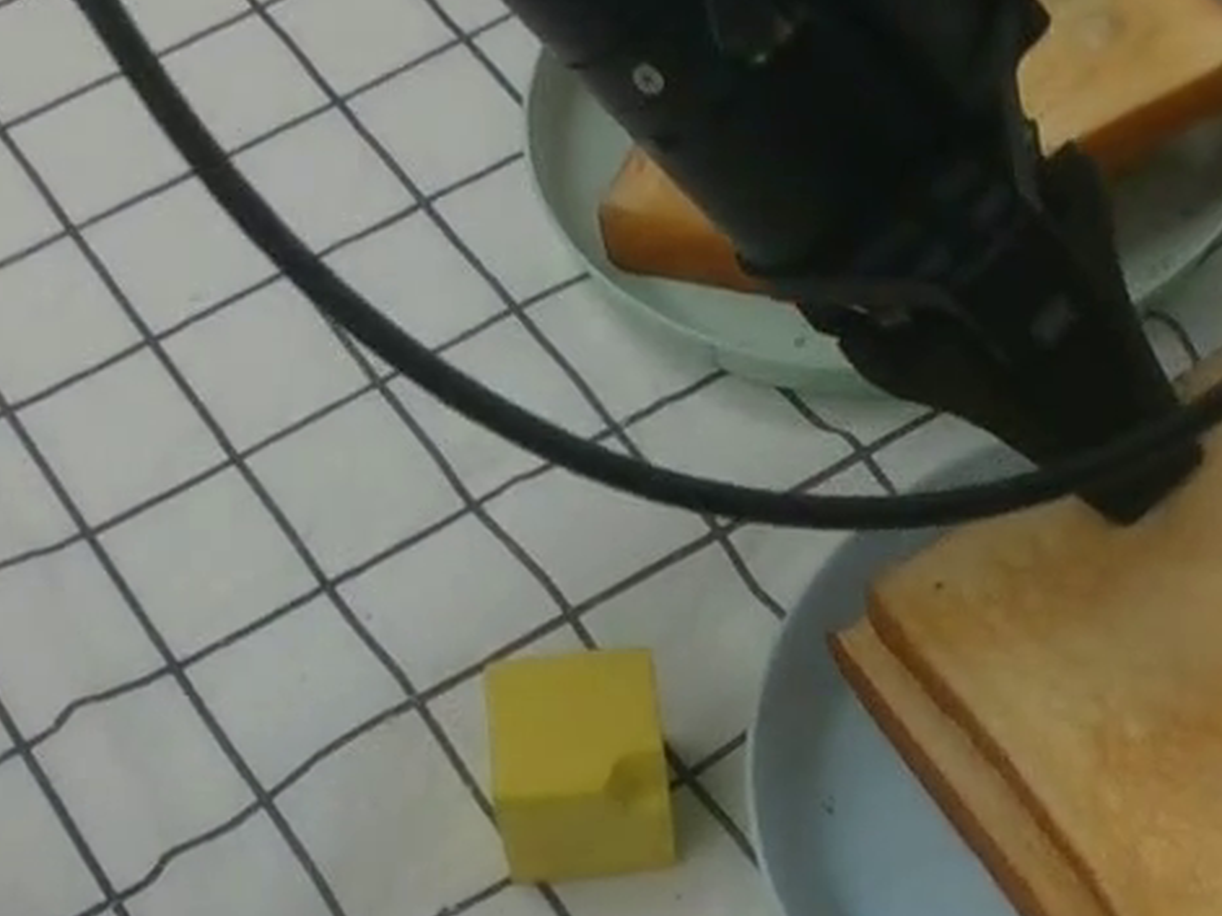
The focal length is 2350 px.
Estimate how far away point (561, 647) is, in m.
0.530
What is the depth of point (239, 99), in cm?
64.2
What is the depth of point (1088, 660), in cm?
45.8
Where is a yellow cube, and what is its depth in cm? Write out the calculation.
Position in the image: (574, 766)
Edges: (567, 655), (589, 875)
Size in pixels = √((589 - 567)² + (875 - 655)²) = 221 px
True size ≈ 4.6 cm
Depth = focal length · true size / size in pixels = 2350 · 4.6 / 221 = 48.9 cm
